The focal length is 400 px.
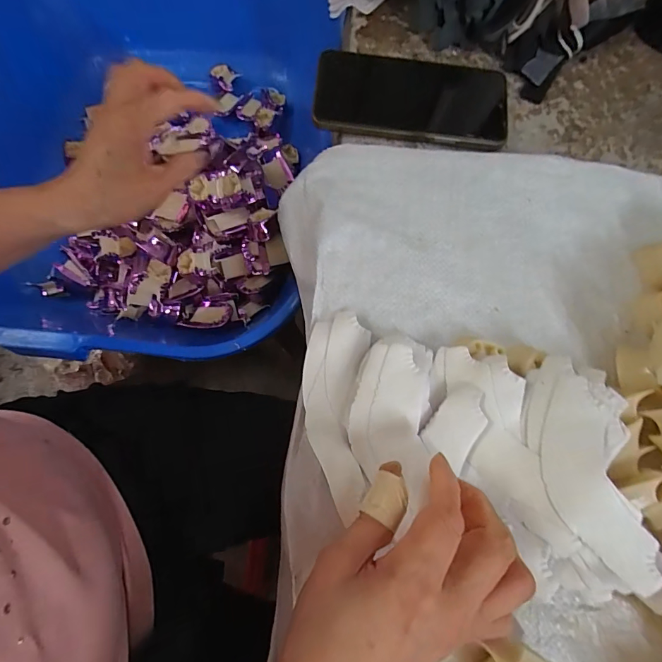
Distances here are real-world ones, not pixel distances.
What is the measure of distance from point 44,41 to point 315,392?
78.5 cm

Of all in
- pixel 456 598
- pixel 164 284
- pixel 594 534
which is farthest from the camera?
pixel 164 284

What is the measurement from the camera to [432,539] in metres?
0.171

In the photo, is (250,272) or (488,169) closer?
(488,169)

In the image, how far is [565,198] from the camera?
0.312 meters

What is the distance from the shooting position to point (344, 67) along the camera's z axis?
0.338 meters

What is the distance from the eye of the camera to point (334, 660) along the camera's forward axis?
15.9 centimetres

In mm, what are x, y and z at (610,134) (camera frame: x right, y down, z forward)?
(246, -173, 347)

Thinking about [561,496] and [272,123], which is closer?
[561,496]

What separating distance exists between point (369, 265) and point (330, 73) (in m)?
0.174

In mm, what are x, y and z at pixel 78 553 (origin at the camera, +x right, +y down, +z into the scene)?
(-156, 138, 244)

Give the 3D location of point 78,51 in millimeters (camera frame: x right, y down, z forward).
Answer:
(-424, -470, 664)

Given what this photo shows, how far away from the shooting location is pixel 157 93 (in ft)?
0.913

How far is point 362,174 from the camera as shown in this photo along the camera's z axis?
1.049 feet

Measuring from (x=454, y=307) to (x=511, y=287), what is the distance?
4.6cm

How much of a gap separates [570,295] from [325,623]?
0.906 feet

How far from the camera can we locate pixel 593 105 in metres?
0.356

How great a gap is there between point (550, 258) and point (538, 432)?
0.145m

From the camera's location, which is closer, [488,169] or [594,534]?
[594,534]

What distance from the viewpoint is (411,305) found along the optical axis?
11.60 inches

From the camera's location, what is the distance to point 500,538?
7.21 inches

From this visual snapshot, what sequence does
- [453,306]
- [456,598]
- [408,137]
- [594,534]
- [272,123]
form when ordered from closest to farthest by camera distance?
1. [456,598]
2. [594,534]
3. [453,306]
4. [408,137]
5. [272,123]

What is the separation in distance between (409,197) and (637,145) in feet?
0.709
